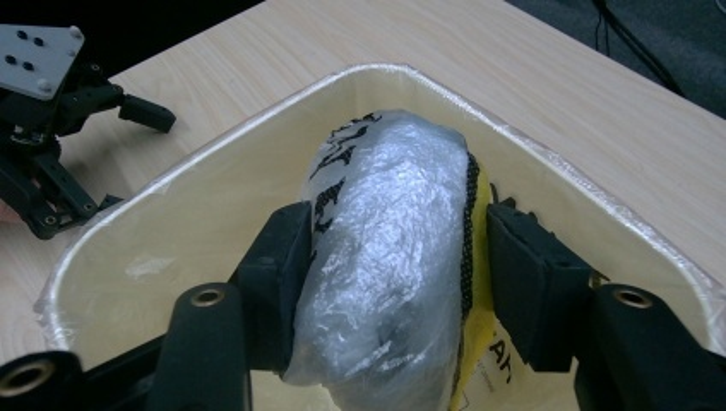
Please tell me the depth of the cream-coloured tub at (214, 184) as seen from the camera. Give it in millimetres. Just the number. 149
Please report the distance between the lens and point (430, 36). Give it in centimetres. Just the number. 38.8
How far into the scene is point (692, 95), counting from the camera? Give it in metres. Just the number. 1.200
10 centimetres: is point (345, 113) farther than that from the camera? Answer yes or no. yes
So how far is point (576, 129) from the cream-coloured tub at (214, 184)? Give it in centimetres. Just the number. 30.8
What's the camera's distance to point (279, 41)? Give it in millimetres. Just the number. 391
